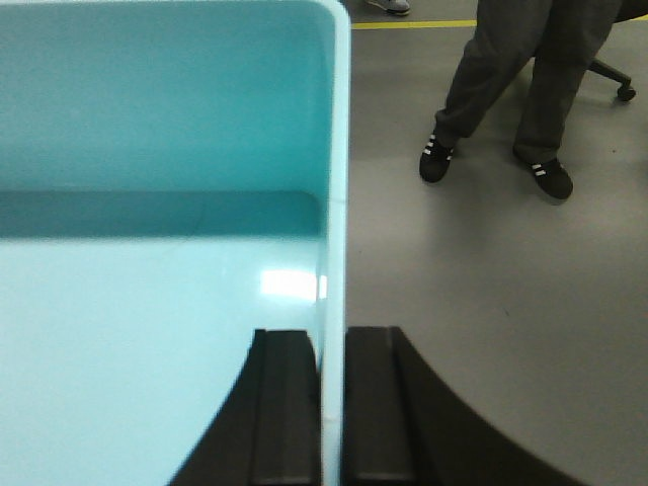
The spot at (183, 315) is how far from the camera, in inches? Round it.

It's 9 inches away.

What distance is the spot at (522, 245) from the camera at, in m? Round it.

I'd say 1.47 meters.

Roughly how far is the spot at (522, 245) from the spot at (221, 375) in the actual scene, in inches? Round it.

I'd say 55 inches.

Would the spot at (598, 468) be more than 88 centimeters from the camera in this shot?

yes

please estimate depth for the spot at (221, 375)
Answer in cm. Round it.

21 centimeters.

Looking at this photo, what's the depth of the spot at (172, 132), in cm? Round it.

The depth is 23 centimeters.

